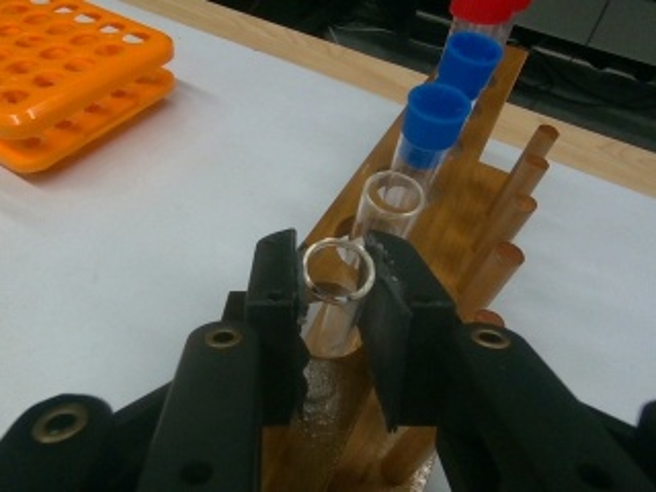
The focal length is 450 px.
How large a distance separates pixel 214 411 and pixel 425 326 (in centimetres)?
3.8

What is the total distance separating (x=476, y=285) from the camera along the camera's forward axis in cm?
16.3

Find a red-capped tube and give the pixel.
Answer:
(484, 11)

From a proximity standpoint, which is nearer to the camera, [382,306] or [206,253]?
[382,306]

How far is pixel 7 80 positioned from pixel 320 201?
185 millimetres

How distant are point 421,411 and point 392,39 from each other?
200.1 cm

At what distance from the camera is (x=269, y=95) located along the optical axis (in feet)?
1.097

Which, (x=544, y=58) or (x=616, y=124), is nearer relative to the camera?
(x=616, y=124)

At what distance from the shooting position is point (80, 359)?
0.181 meters

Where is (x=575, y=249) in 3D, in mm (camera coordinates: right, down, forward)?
(140, 2, 267)

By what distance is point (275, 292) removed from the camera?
0.080m

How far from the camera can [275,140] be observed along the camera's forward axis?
299 mm

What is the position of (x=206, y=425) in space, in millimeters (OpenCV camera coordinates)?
(-15, 22, 52)

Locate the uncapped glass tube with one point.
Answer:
(337, 294)

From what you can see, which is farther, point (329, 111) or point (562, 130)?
point (562, 130)

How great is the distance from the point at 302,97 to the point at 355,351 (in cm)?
27.5

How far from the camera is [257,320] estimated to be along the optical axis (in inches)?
3.02

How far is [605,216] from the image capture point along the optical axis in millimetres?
289

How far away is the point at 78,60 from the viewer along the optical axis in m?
0.249
